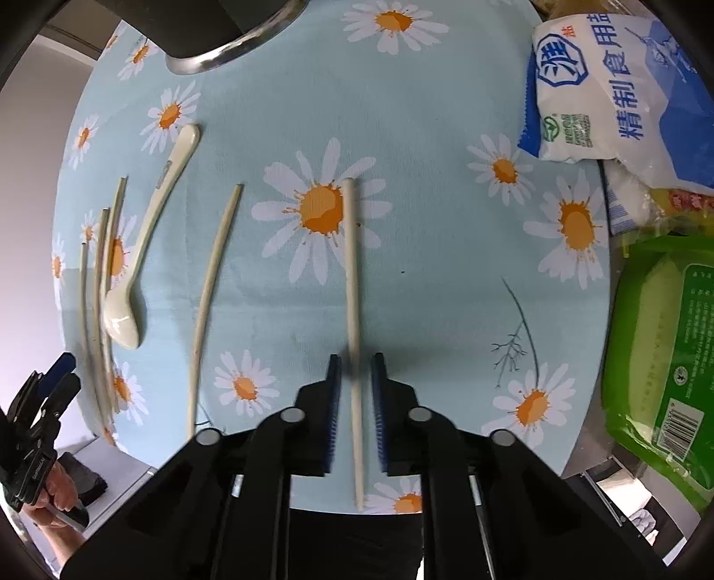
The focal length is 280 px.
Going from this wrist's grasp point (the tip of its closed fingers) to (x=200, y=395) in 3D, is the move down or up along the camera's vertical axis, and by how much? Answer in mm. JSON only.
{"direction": "down", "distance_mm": 25}

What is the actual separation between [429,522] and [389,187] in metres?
0.123

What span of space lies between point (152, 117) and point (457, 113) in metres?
0.196

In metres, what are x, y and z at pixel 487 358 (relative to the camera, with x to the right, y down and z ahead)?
(0.066, 0.031, 0.122)

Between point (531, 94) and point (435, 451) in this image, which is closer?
point (435, 451)

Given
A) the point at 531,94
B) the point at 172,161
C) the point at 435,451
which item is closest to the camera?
the point at 435,451

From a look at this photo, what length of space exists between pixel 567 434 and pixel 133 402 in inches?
12.54

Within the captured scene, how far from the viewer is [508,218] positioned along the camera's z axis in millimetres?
112

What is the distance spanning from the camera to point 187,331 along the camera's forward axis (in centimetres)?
13.6

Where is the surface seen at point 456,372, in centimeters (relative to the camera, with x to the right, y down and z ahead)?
(5.0, 3.8, 12.4)

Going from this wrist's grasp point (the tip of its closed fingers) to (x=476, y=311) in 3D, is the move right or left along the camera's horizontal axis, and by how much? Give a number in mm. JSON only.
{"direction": "right", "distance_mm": 56}

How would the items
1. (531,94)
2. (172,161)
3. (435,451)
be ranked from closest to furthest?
(435,451) < (531,94) < (172,161)

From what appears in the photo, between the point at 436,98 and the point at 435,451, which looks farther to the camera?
the point at 436,98

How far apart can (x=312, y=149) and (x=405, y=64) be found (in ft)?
0.236

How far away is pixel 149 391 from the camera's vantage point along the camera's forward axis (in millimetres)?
147

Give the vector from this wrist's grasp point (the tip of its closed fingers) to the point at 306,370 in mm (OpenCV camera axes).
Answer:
(-25, 1, 2)

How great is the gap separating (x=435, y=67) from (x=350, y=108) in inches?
2.17

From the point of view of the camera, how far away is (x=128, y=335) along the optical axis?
0.135m

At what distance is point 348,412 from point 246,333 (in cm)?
6.7

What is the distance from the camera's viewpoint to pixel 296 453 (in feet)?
0.216

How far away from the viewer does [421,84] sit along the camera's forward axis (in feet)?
0.349

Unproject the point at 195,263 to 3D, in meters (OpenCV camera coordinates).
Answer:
(-0.086, -0.017, 0.130)

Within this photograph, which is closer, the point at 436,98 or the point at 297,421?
the point at 297,421

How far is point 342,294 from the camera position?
12.5cm

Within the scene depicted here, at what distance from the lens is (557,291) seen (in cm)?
11.3

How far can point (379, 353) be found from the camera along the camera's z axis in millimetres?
123

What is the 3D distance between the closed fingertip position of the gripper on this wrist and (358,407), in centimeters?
2.1
